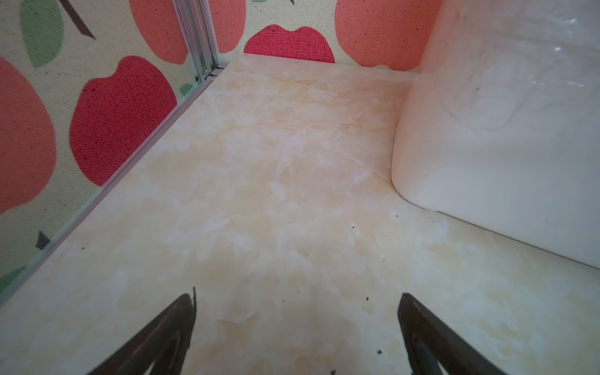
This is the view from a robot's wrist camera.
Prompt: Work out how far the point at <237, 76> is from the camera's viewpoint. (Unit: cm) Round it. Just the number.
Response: 35

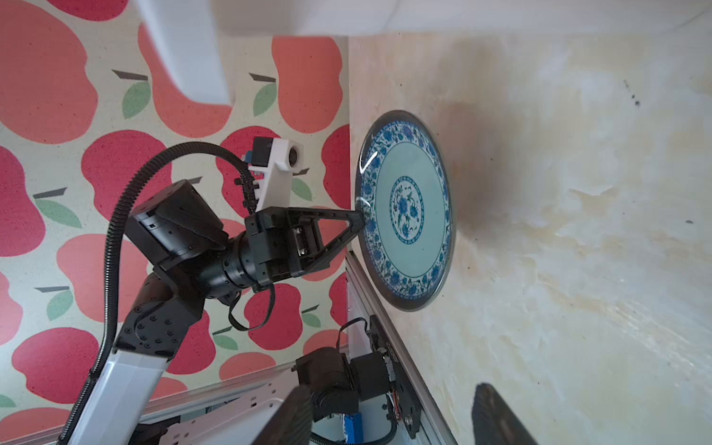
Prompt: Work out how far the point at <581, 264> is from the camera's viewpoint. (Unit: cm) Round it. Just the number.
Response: 17

